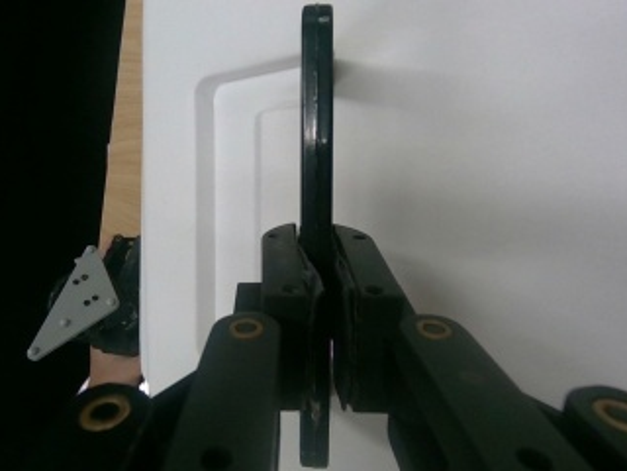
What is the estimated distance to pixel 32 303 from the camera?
100.5cm

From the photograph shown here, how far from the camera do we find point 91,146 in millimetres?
1009

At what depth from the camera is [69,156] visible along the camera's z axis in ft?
3.217

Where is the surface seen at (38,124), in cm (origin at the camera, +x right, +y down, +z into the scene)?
(-63.0, -25.4, 92.1)

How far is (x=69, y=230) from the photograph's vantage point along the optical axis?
3.364 feet

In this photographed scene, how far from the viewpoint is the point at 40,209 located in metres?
0.968

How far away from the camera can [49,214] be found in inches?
38.75

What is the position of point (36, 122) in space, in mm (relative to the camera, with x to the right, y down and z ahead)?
(-633, -258, 919)

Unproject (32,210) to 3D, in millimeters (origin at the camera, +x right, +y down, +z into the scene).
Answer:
(-668, -58, 956)

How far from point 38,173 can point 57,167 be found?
0.045m

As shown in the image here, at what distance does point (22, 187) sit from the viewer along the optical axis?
93.2 centimetres

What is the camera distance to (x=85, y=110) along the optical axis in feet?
3.219

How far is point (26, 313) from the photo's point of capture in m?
1.001
